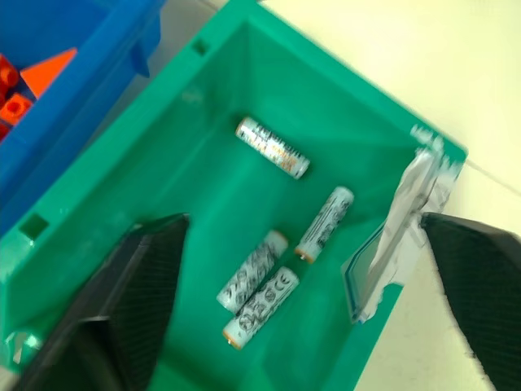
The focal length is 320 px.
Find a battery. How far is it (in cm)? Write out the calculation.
Location: (250, 130)
Edge pixels: (239, 123), (305, 171)
Apparent size = sqrt((305 - 239)^2 + (171 - 123)^2) = 82 px
Real size: about 5.3 cm
Distance = focal length * real size / apparent size = 320 * 5.3 / 82 = 20.7 cm
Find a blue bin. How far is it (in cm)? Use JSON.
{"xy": [115, 34], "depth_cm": 14.4}
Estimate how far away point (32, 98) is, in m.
0.18
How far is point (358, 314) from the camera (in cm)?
11.8
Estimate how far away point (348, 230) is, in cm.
20.8
